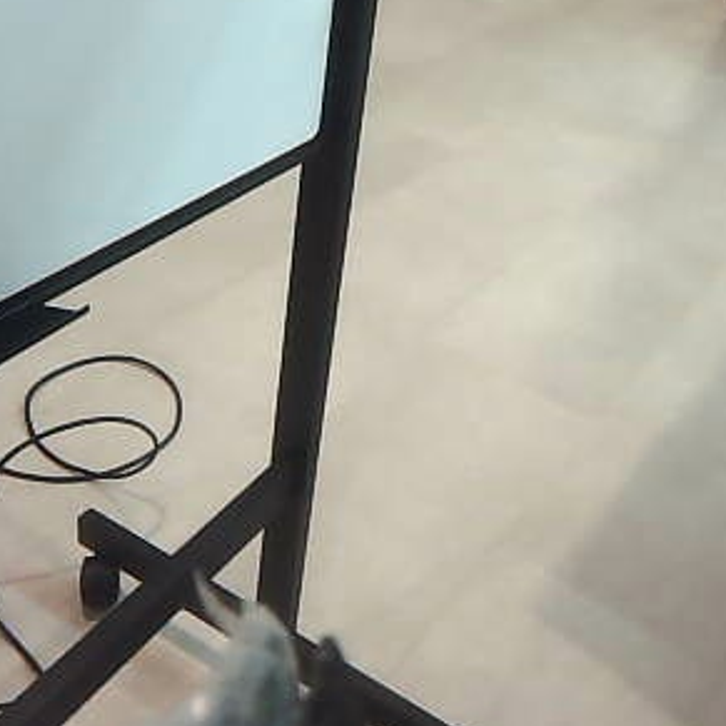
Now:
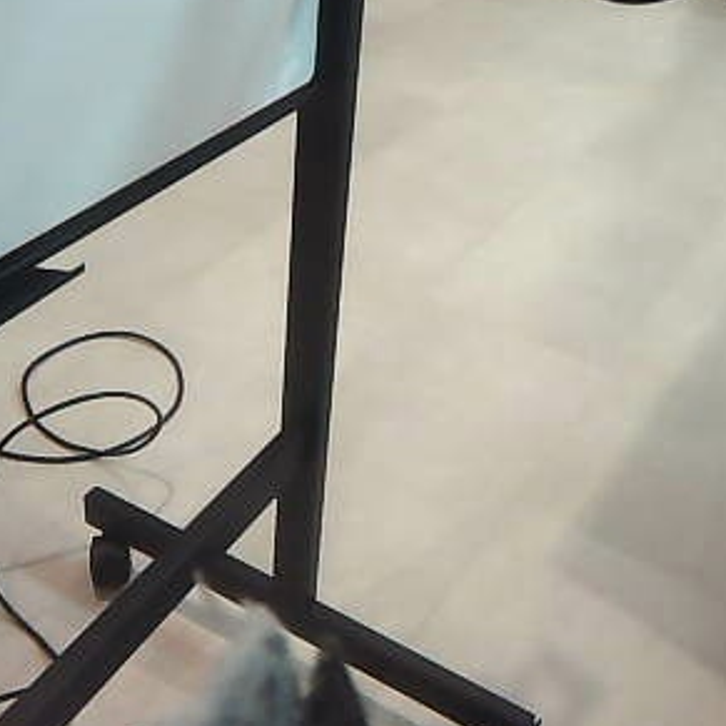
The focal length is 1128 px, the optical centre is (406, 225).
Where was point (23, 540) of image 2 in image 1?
[17, 556]
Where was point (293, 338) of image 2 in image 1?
[286, 377]
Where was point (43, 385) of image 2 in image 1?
[45, 406]
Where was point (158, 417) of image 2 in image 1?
[154, 443]
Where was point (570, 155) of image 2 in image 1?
[574, 206]
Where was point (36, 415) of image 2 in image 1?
[37, 435]
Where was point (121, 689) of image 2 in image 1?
[102, 709]
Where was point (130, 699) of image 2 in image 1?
[111, 719]
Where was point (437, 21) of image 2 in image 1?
[453, 65]
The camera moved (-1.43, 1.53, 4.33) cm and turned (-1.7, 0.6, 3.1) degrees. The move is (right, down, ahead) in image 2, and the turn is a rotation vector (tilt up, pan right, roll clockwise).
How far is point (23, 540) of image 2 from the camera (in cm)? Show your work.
Match in image 1: (17, 556)
Lens distortion: small
Corrected for the turn = (17, 556) rotated by (1.7, -0.6, -3.1) degrees = (25, 542)
Shift in x = 25 - 23 = 2 px, too small to triangulate
Estimated depth ~ 128.8 cm
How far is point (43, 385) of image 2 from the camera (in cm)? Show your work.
Match in image 1: (45, 406)
Lens distortion: small
Corrected for the turn = (45, 406) rotated by (1.7, -0.6, -3.1) degrees = (43, 392)
Shift in y = 392 - 385 = 7 px, too small to triangulate
Estimated depth ~ 150.9 cm
